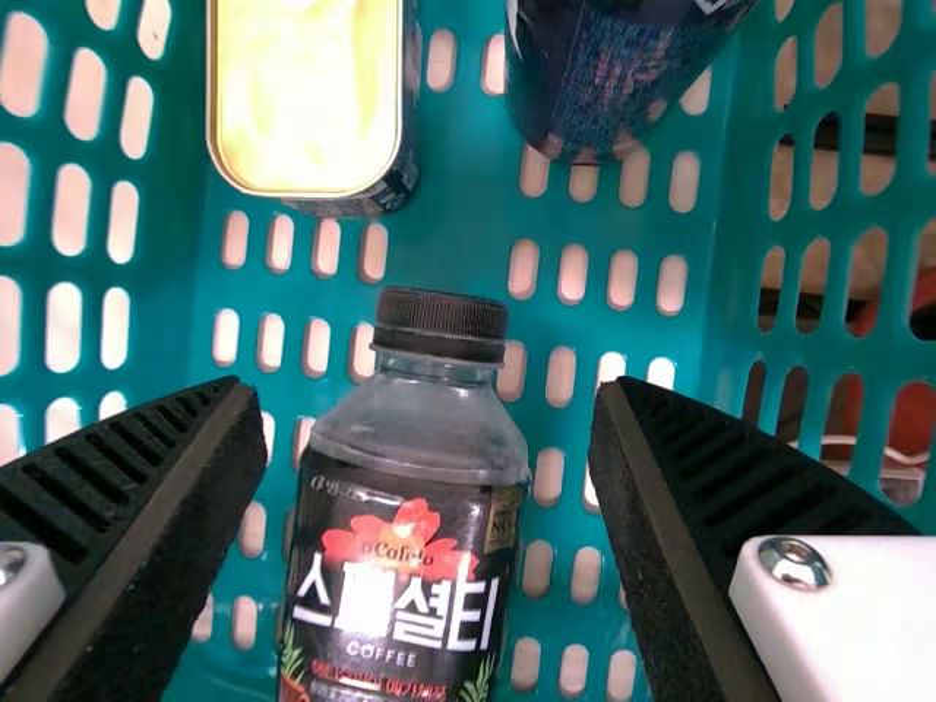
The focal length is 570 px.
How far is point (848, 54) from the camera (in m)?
0.146
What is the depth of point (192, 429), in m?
0.099
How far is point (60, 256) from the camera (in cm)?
16.1
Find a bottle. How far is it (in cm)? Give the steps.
Location: (402, 563)
Endpoints: (297, 489), (519, 516)
Span in the image = √((519 - 297)² + (516 - 489)²) = 224 px
True span ≈ 6.0 cm
Distance = focal length · true span / span in the image = 570 · 6.0 / 224 = 15.3 cm
